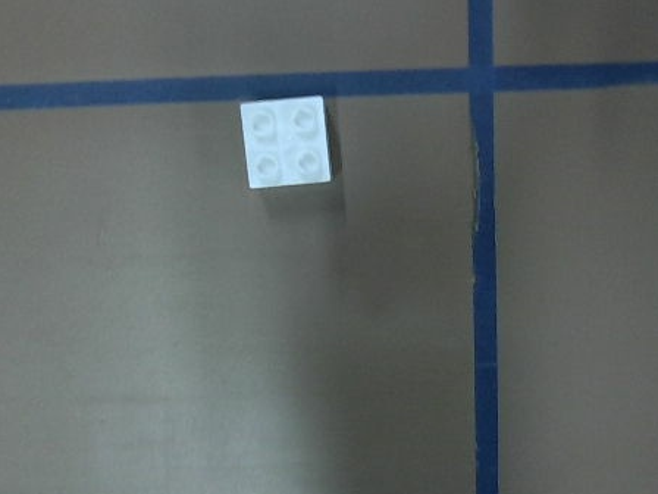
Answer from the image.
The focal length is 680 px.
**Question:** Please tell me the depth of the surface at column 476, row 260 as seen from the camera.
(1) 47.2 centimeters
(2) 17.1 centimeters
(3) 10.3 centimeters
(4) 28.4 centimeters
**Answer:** (4) 28.4 centimeters

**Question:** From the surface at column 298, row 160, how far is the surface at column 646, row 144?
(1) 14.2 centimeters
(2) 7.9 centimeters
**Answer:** (1) 14.2 centimeters

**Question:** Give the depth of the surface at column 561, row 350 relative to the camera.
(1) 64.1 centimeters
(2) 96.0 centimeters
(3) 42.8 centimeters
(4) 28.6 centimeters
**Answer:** (4) 28.6 centimeters

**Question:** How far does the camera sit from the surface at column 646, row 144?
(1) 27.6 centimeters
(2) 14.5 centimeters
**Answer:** (1) 27.6 centimeters

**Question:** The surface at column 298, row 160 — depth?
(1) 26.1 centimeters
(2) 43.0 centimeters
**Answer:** (1) 26.1 centimeters

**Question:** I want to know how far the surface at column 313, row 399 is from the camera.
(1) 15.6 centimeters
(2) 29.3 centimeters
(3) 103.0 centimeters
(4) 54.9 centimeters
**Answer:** (2) 29.3 centimeters

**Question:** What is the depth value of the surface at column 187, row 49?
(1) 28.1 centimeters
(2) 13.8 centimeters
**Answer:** (1) 28.1 centimeters

